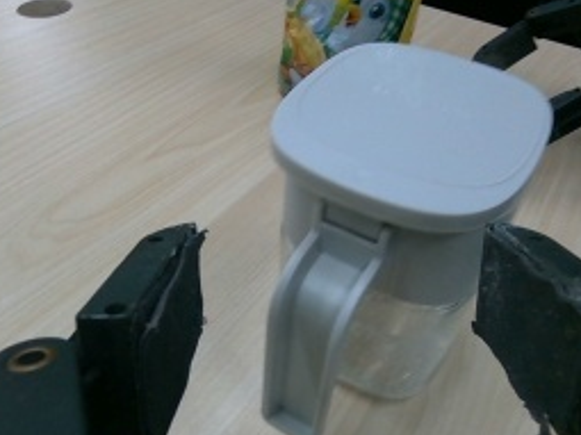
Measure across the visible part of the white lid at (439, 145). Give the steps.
Real size ≈ 7.2 cm
Opposite edges: (289, 92), (530, 177)
Size in the image = √((530 − 289)² + (177 − 92)²) = 256 px
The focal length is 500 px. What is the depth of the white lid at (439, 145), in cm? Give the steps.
Distance = focal length × real size / size in the image = 500 × 7.2 / 256 = 14.1 cm
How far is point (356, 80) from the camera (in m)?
0.159
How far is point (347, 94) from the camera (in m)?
0.152
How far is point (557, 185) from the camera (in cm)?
31.5
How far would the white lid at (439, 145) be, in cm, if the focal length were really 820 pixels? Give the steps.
Distance = focal length × real size / size in the image = 820 × 7.2 / 256 = 23.1 cm
